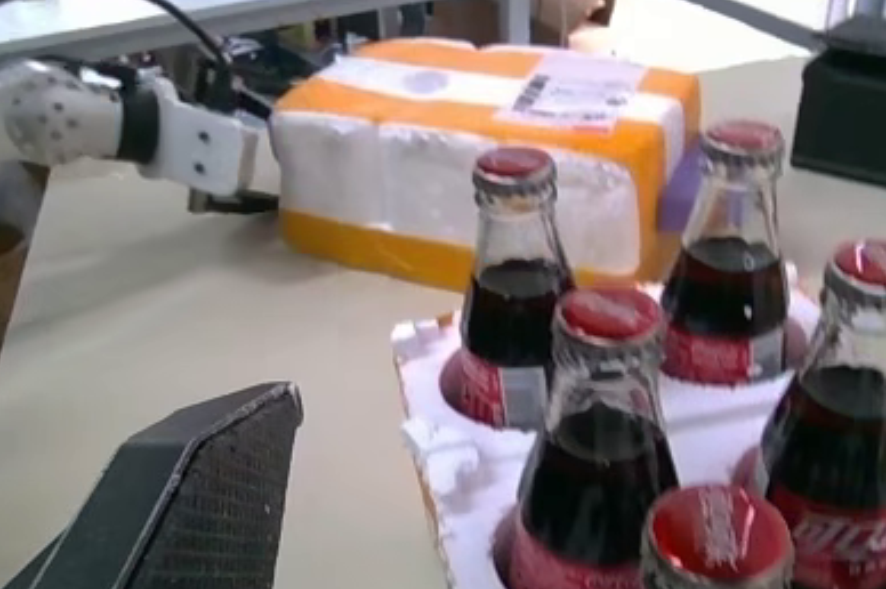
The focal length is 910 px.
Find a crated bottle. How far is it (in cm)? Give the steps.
Pixel: (725, 300)
Edges: (725, 122), (725, 384)
Size in pixels = 384 − 122 = 262 px
Actual size ≈ 9.7 cm
Depth = focal length × actual size / size in pixels = 910 × 9.7 / 262 = 33.7 cm
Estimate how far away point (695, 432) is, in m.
0.32
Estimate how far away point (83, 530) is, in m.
0.07
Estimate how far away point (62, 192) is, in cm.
70.8
